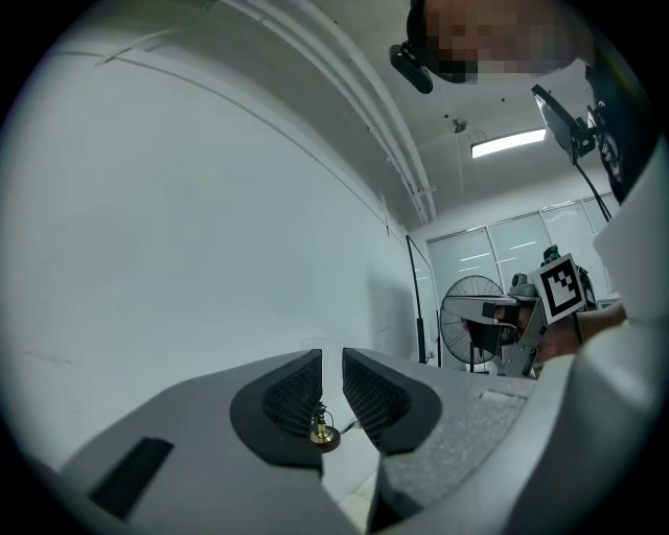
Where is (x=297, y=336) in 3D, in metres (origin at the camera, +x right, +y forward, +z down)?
(-0.143, 0.554, 0.259)

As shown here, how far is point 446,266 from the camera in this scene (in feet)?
7.771

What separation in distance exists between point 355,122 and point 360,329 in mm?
2472

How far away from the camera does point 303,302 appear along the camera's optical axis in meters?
0.617

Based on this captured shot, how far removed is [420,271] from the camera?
1213mm

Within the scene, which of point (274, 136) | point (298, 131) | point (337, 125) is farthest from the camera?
point (337, 125)

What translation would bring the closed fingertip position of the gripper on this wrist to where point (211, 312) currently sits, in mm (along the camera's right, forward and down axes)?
(-345, 246, 69)

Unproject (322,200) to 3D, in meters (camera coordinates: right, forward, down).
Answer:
(-0.077, 0.881, -0.400)

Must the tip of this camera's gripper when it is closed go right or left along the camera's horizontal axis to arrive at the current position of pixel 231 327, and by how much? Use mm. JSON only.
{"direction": "left", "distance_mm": 306}

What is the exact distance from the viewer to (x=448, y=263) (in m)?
2.361

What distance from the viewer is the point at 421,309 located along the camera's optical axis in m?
0.948

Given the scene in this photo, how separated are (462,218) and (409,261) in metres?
1.392

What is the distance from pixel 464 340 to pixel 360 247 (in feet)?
4.024

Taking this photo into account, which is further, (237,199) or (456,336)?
(456,336)

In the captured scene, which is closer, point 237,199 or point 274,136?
point 237,199

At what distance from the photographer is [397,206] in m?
2.821

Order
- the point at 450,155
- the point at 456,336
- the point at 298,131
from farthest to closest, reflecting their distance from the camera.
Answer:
the point at 450,155 → the point at 456,336 → the point at 298,131

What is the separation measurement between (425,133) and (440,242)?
6.054 feet

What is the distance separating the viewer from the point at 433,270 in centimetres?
249.2

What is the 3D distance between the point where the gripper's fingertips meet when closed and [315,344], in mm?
570

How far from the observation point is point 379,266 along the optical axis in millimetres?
1319

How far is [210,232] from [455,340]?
1693mm

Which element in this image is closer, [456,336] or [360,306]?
[360,306]

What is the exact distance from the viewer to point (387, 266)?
1470mm

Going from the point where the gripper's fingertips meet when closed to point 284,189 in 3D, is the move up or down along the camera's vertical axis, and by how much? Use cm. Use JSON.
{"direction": "up", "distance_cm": 41.7}

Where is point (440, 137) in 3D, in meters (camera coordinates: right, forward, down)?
(1.654, 1.782, -2.066)

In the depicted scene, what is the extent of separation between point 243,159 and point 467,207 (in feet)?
11.145
